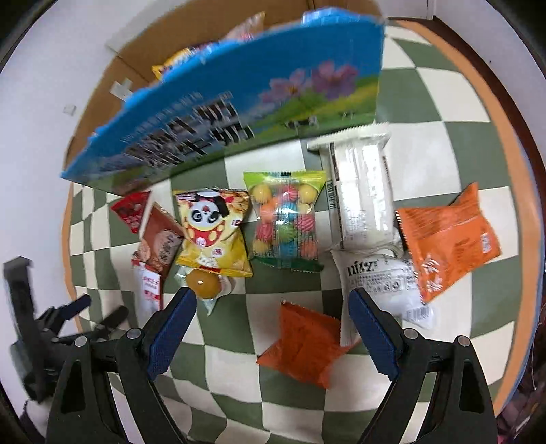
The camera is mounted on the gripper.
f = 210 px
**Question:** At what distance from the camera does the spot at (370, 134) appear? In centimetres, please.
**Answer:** About 15.4 cm.

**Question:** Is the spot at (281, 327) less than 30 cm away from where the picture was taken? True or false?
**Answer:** True.

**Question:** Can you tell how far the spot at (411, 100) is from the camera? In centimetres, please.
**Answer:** About 14.6 cm.

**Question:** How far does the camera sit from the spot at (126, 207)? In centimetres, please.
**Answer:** About 24.7 cm.

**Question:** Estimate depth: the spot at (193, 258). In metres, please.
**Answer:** About 0.216 m.

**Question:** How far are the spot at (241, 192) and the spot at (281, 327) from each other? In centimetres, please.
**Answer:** About 13.6 cm.

